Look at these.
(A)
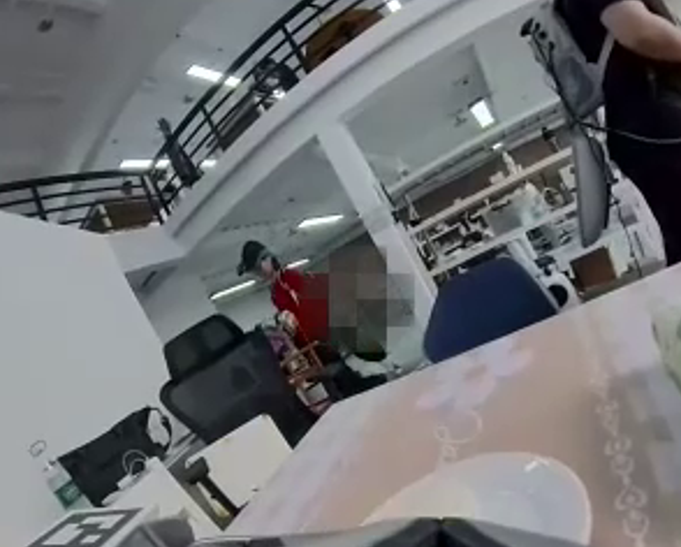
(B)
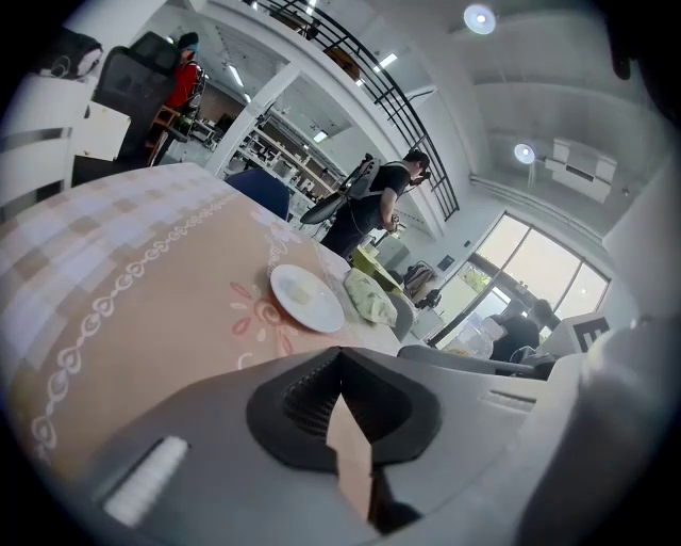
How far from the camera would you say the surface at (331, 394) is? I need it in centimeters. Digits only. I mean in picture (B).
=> 9
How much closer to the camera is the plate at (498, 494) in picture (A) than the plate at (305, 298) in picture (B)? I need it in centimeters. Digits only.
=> 8
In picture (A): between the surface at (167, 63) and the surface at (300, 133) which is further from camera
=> surface at (167, 63)
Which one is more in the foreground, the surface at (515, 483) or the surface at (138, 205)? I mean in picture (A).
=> surface at (515, 483)
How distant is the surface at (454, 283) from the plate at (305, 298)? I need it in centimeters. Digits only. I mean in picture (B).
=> 476
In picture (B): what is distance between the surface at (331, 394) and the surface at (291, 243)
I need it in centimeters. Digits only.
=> 38
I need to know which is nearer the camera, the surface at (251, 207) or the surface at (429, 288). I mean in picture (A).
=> surface at (429, 288)
